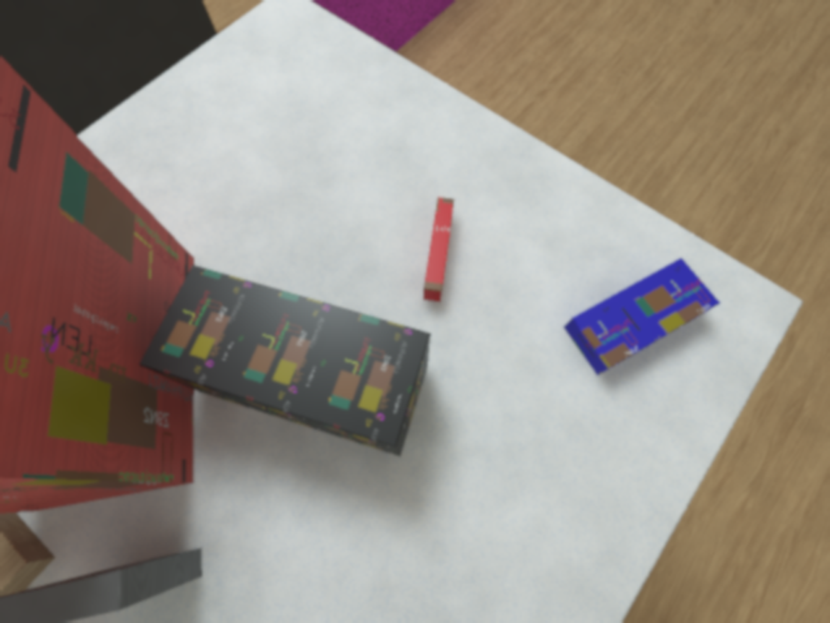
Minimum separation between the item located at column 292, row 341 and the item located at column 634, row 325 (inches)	4.6
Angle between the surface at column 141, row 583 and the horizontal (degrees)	90
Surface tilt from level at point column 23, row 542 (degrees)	89
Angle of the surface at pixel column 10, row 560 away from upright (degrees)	89
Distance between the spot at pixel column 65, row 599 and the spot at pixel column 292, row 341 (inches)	6.6
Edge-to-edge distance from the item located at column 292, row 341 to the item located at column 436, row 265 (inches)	2.1
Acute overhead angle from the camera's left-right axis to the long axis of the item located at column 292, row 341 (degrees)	17
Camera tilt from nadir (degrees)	21
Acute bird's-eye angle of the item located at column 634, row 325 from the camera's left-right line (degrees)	29
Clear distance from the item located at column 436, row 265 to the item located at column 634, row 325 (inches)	4.1
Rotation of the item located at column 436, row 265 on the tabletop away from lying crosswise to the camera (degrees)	82
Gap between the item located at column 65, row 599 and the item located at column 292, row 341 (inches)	3.9
